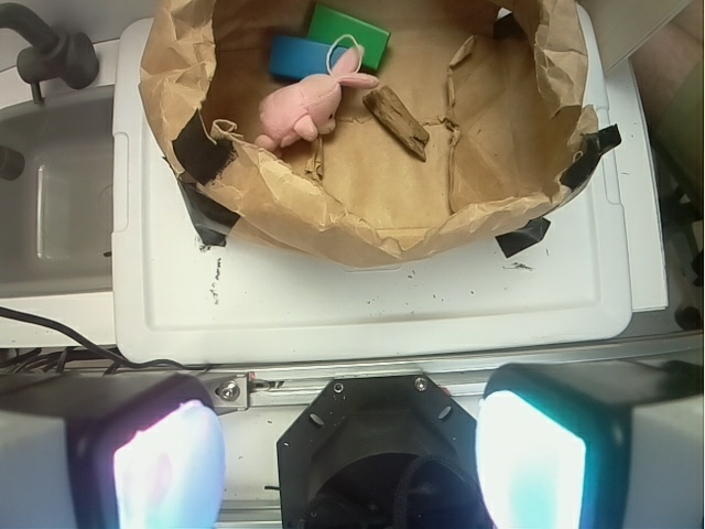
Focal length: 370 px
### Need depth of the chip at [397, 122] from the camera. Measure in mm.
approximately 277 millimeters

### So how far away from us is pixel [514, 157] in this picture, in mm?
approximately 281 millimeters

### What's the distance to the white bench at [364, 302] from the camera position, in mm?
approximately 283 millimeters

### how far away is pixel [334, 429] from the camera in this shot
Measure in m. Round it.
approximately 0.25 meters

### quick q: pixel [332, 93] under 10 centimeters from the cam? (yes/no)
no

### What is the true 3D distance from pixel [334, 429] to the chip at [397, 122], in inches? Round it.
approximately 9 inches

